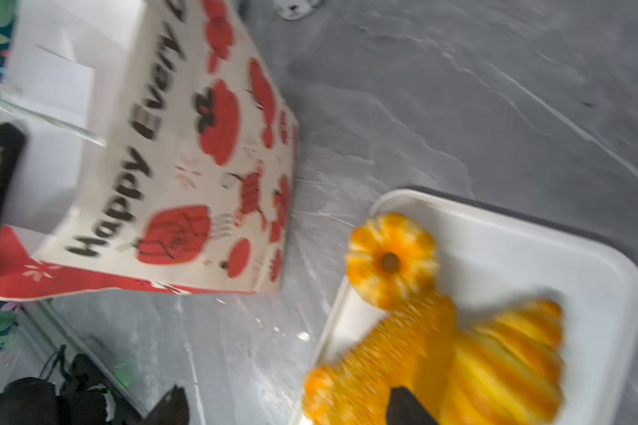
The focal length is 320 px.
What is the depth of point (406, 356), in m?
0.22
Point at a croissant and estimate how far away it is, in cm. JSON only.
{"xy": [504, 394], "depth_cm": 23.4}
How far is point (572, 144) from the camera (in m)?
0.29
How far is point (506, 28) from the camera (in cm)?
34.4
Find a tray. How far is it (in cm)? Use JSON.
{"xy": [507, 259], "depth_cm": 29.2}
